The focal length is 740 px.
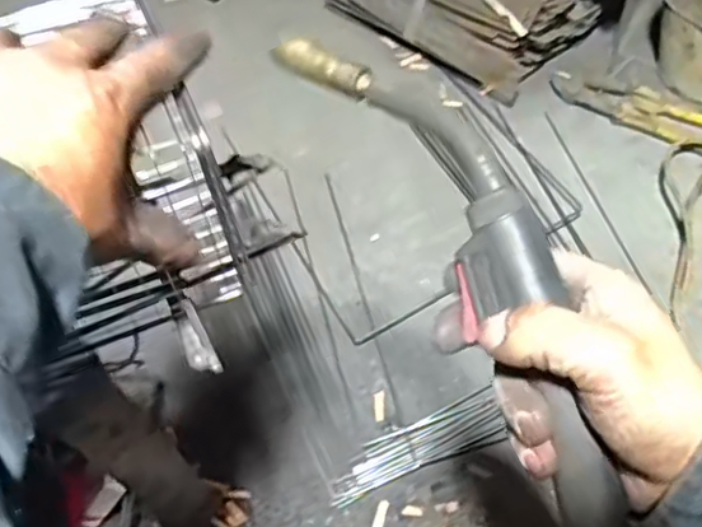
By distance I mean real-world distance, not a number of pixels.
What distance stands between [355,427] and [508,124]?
0.495 m

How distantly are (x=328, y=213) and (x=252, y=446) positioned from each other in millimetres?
332

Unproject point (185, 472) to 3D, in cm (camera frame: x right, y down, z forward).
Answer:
(-15.3, 19.6, 72.0)

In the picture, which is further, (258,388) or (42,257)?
(258,388)

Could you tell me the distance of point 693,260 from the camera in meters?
0.901

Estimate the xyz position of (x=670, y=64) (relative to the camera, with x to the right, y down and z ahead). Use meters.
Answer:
(0.462, -0.287, 1.027)

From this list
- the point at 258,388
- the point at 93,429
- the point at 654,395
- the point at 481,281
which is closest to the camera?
the point at 654,395

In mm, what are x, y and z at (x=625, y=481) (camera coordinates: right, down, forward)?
(109, 87, 289)

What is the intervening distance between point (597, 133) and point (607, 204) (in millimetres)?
121

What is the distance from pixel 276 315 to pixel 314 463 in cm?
20.4

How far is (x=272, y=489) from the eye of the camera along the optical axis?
2.760 ft

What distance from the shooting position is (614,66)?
3.636 feet

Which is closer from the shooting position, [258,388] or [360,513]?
[360,513]

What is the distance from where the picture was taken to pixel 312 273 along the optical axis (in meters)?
0.986

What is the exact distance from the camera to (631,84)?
3.423 ft

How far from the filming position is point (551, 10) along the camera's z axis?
98.6 cm

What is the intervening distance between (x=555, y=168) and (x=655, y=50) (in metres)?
0.267

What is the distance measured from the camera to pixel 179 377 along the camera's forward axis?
88.4cm

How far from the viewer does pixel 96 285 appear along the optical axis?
1.474ft

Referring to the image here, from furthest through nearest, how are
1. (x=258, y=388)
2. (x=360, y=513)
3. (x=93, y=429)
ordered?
1. (x=258, y=388)
2. (x=360, y=513)
3. (x=93, y=429)

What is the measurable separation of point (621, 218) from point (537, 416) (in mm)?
755

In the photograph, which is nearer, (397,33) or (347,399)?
(347,399)

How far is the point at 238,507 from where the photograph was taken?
2.712 ft
